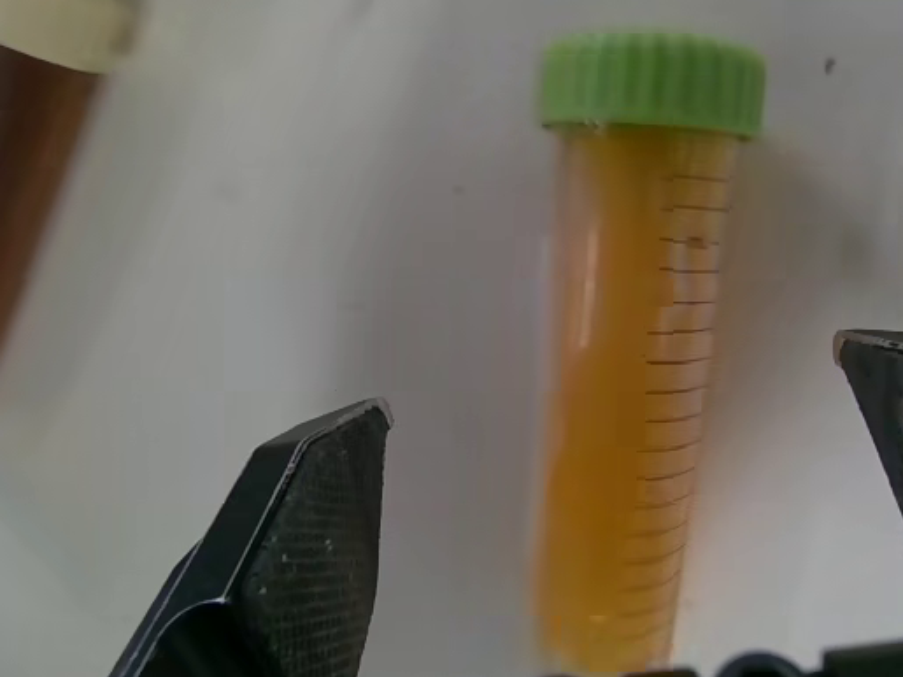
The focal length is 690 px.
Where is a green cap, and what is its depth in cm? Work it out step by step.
Position in the image: (602, 78)
Endpoints: (543, 75), (764, 87)
Apparent span = √((764 - 543)² + (87 - 75)²) = 221 px
Physical span ≈ 3.3 cm
Depth = focal length · physical span / apparent span = 690 · 3.3 / 221 = 10.3 cm
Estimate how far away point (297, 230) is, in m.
0.140
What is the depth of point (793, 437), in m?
0.120
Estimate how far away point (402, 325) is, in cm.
13.6
